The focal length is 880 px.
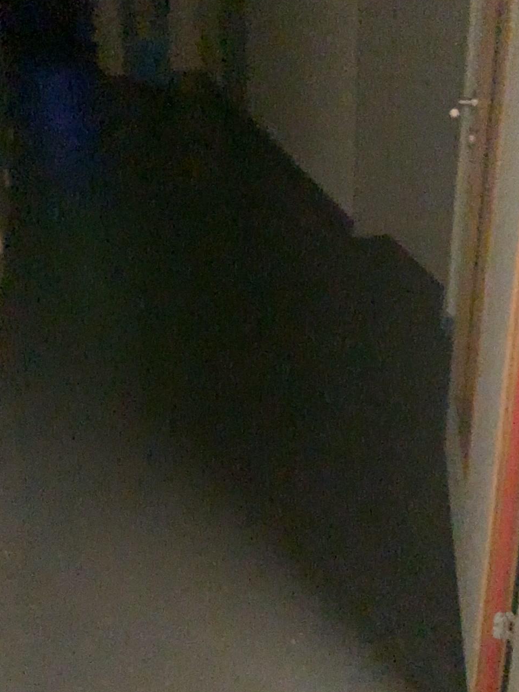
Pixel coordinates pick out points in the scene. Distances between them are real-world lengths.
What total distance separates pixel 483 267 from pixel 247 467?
116 cm

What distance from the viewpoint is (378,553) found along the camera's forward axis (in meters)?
2.17

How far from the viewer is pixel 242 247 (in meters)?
4.07

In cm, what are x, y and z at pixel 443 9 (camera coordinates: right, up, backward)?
(67, 123, -318)

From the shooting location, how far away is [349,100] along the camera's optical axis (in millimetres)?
4121

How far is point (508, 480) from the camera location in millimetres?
1493

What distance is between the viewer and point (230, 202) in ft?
15.2

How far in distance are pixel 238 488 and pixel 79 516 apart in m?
0.43

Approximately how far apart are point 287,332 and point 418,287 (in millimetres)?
628

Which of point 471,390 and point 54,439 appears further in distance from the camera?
point 54,439

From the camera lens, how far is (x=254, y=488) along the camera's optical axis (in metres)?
2.42

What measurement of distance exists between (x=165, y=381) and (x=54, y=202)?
2.07m

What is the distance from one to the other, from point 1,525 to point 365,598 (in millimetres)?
955

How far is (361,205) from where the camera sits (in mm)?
4227

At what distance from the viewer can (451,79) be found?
3.17 metres

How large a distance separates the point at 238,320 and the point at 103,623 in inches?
63.1

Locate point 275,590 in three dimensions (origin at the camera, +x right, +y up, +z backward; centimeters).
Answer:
(4, -57, -206)

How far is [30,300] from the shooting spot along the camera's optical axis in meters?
3.57

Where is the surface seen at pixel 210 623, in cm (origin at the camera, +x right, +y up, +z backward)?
(-11, -62, -197)
